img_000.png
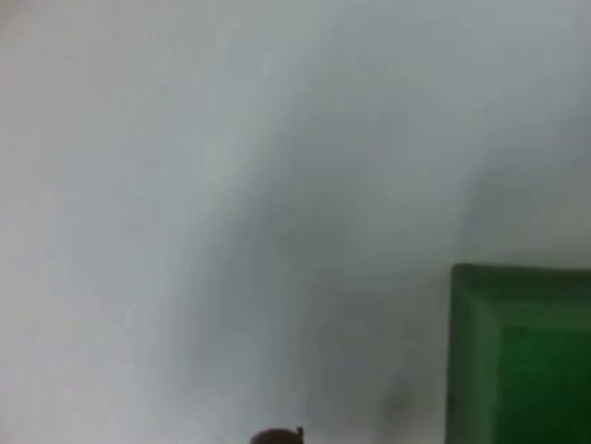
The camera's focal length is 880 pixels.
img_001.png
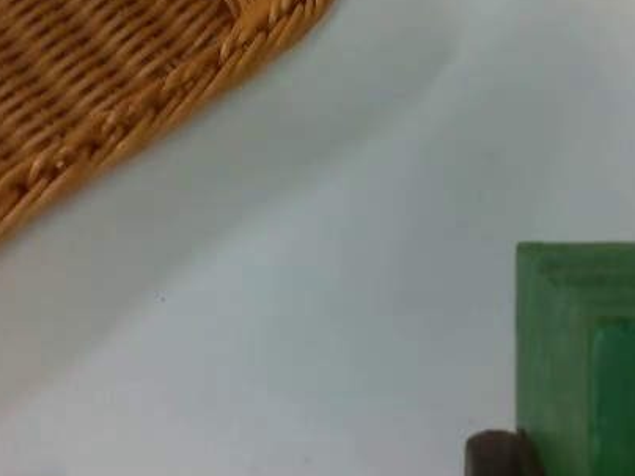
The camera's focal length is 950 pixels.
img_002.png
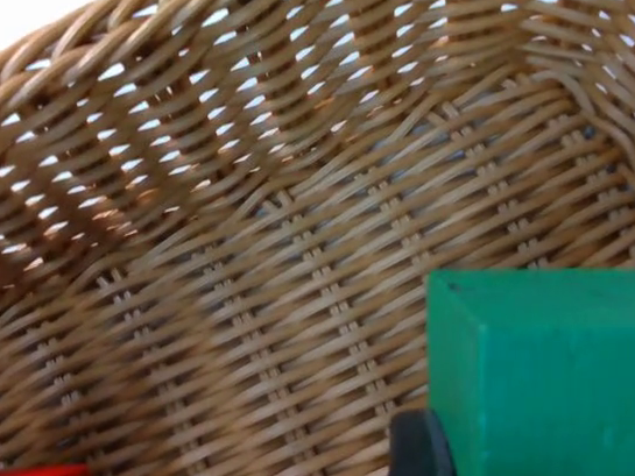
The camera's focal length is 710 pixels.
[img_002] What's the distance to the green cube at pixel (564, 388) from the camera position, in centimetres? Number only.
7.9
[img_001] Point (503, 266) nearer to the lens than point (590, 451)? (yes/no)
no
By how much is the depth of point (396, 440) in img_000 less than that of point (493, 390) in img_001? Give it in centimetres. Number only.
20.6
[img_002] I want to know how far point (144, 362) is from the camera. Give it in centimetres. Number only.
18.2
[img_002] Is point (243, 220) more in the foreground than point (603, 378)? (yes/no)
no
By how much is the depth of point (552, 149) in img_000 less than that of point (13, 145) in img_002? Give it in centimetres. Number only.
2.2
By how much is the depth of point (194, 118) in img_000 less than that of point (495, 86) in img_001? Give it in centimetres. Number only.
23.7
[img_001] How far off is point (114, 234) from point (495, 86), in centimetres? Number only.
15.8
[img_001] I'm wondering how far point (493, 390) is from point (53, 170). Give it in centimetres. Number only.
17.0
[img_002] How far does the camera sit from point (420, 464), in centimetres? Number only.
9.5
